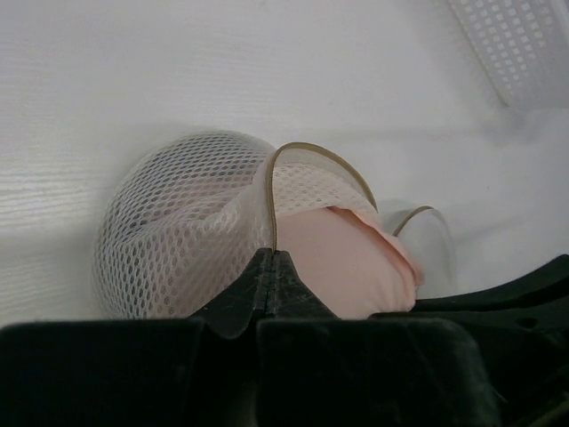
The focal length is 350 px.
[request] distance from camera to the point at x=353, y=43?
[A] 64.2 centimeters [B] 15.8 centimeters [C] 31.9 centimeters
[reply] [C]
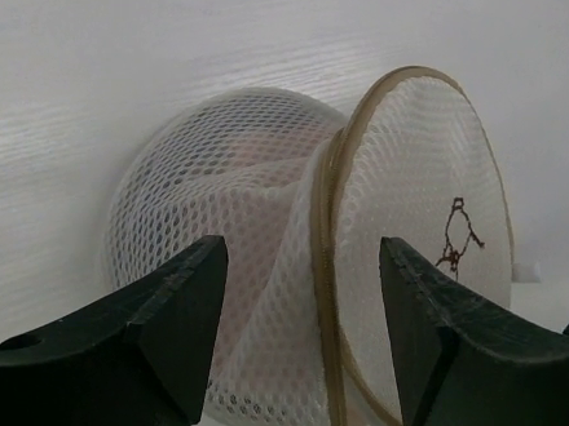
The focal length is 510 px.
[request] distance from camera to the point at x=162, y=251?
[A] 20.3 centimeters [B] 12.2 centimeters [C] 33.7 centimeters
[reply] [A]
